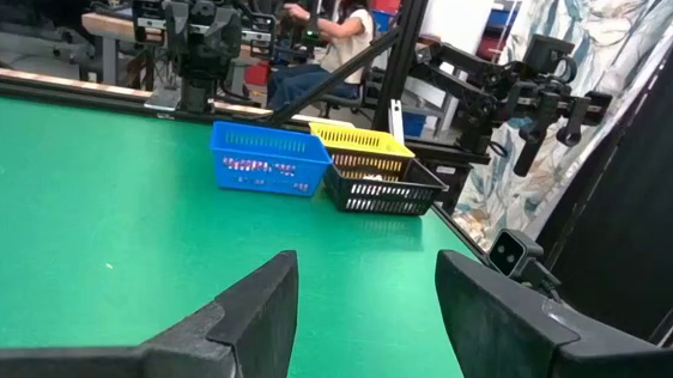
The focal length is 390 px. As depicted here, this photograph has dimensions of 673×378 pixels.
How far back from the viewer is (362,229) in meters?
0.498

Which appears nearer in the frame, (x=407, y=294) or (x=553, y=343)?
(x=553, y=343)

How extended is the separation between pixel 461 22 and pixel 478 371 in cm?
298.8

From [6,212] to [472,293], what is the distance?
0.419 metres

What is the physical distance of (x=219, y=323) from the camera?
6.5 centimetres

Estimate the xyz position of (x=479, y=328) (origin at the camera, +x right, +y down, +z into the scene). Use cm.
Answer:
(3.0, 2.9, 8.0)

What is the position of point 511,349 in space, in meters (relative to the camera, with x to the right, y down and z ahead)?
(0.031, 0.029, 0.068)

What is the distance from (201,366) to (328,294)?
32.0cm

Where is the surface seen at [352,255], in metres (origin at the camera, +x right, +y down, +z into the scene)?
(0.018, 0.074, 0.434)

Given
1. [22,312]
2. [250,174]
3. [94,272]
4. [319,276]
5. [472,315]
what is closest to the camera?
[472,315]

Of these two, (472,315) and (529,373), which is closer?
(529,373)

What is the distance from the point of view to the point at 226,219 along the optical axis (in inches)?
17.12

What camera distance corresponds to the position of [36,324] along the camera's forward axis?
244mm

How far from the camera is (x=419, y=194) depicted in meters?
0.547

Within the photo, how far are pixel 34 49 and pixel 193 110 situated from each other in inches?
105.94

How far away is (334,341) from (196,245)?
166 mm

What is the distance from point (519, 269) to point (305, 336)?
0.255 m

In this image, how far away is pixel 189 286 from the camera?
31.7cm

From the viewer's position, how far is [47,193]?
0.388 meters

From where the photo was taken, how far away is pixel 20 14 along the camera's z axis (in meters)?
2.558

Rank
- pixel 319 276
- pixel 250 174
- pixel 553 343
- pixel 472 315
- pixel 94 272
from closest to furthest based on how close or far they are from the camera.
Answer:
1. pixel 553 343
2. pixel 472 315
3. pixel 94 272
4. pixel 319 276
5. pixel 250 174

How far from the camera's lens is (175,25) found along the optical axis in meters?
0.488

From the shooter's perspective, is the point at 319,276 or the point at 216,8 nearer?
the point at 319,276
